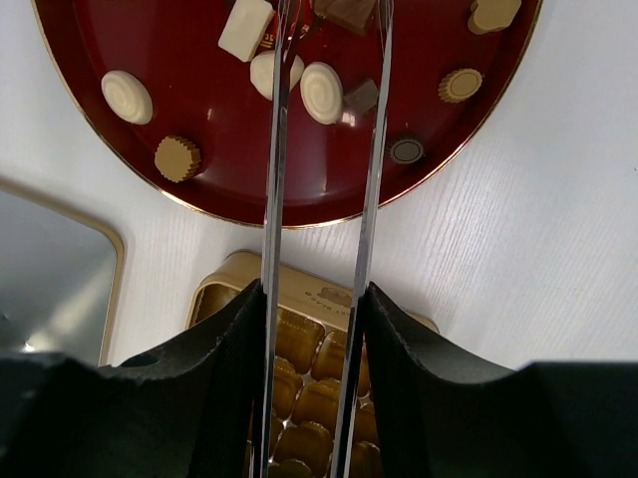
1. Depth reading at pixel (323, 257), in cm?
30
2. Between pixel (387, 387) and pixel (168, 168), what's closest to the camera?
pixel (387, 387)
3. Tell me the distance from the viewpoint to pixel (318, 170). I need it in cm.
27
4. How far away from the viewer does pixel (243, 461) sit, in cm?
10
5. Guess how far pixel (453, 224) is from the lens. I need it in cm.
27
6. Please tell me the depth of pixel (300, 385) as seen from the camera. I need it in cm.
28
7. Report the point-to-point distance between pixel (453, 224) and pixel (318, 170). I need it in cm.
10
